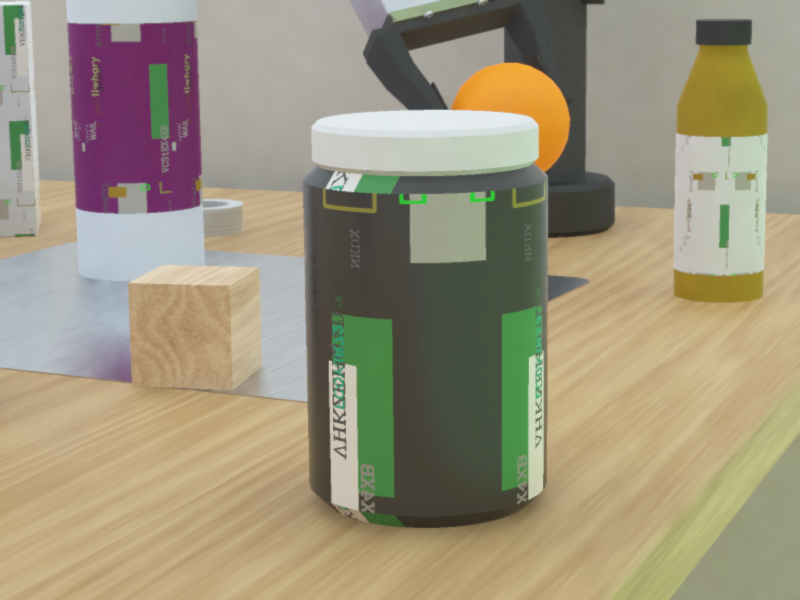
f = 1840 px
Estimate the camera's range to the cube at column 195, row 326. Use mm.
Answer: 811
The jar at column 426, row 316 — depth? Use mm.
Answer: 601
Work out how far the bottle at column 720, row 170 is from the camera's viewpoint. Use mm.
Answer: 986
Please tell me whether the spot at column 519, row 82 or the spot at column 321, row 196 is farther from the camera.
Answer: spot at column 519, row 82
